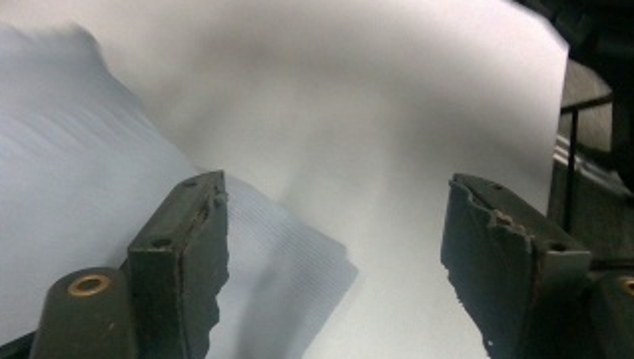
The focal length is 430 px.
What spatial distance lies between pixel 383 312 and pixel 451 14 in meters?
0.219

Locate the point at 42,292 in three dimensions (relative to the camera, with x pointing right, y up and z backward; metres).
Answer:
(-0.095, -0.039, -0.143)

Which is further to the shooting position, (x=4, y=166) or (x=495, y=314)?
(x=4, y=166)

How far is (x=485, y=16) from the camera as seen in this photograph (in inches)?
12.51

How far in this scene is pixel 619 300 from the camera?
65 mm

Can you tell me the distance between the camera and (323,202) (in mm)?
209

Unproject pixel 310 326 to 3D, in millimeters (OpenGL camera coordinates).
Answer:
(-3, -59, -174)

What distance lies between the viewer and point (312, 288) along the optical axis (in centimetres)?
17.8

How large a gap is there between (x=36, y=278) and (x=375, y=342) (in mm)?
133

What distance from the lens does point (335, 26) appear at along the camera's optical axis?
0.887 feet

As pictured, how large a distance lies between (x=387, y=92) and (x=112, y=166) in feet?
0.511

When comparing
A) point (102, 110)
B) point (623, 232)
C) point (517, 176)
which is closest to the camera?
point (102, 110)

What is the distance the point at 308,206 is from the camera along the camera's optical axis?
0.205 metres

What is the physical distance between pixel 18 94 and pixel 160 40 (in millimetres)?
74

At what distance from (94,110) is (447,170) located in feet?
0.584

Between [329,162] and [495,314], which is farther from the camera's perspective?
[329,162]

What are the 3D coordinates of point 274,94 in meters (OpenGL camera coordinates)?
(-0.023, 0.045, -0.232)

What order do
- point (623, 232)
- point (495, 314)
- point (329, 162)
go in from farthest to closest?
point (623, 232)
point (329, 162)
point (495, 314)

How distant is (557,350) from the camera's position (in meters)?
0.075

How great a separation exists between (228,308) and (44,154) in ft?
0.308

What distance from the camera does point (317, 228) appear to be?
200mm

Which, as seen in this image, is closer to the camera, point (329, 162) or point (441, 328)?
point (441, 328)

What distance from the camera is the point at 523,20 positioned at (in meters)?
0.328
